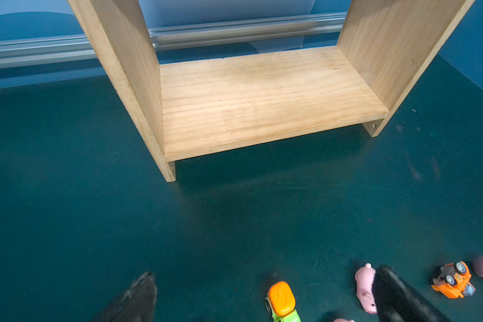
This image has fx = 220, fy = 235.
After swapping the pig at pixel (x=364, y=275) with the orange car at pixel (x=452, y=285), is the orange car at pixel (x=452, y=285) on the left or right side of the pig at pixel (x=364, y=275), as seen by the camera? Left.
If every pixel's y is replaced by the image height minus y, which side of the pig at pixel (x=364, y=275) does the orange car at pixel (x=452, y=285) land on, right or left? Right.
